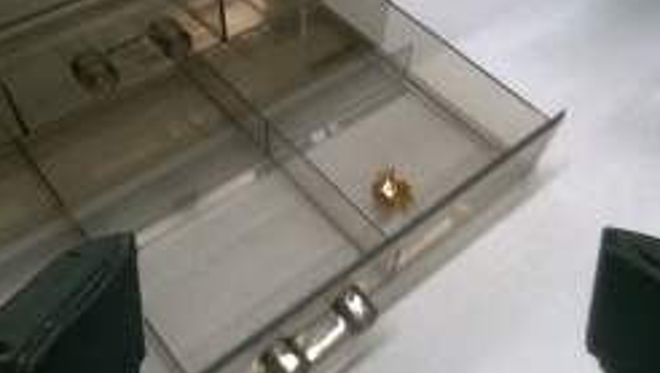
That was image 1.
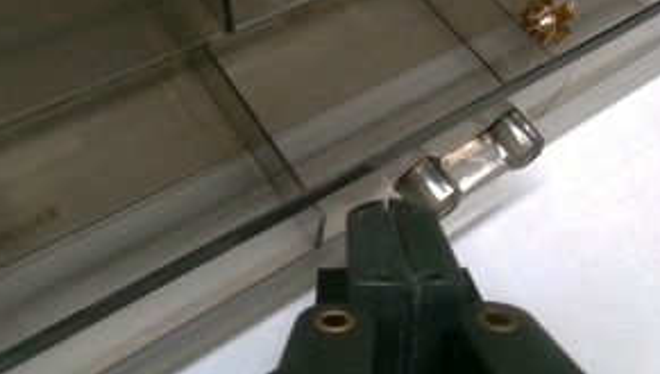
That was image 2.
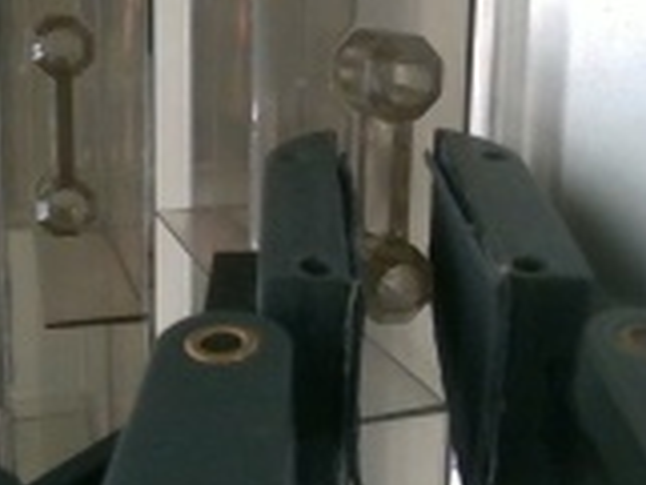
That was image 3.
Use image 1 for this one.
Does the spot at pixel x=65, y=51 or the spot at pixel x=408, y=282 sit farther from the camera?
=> spot at pixel x=408, y=282
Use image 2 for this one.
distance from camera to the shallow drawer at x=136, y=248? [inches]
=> 4.4
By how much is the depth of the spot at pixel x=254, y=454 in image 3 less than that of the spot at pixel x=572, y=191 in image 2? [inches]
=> 2.8
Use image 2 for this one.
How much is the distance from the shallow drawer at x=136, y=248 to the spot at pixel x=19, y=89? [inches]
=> 2.2
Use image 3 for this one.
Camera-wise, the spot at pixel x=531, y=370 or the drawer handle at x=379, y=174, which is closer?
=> spot at pixel x=531, y=370
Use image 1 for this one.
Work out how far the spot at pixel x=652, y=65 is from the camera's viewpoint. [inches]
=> 10.8
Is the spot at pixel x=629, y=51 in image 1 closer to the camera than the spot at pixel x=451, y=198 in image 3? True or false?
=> false
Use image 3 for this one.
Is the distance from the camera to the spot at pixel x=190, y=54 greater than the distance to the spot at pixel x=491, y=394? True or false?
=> true
